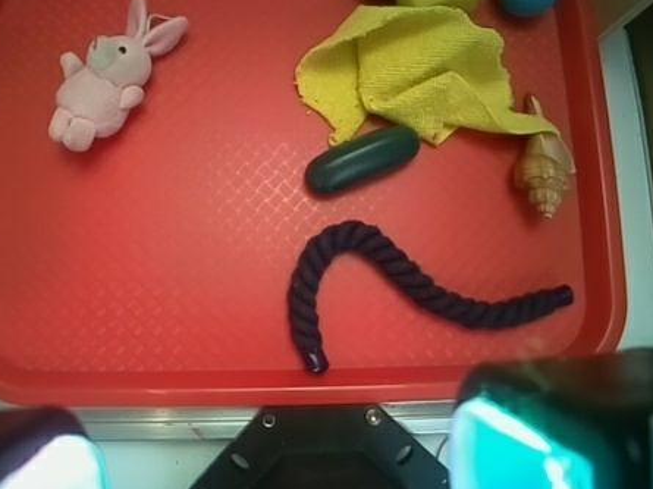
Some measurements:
> Along the viewing direction, how far away is point [311, 332]? Reply in plain English.
Somewhere near 269 mm.
> From this vantage point, how far off is point [140, 297]? Reply in plain English.
270 mm from the camera.
> How long would a straight line from point [367, 395] to point [492, 190] be? Reply in plain English.
Around 145 mm, point to point.
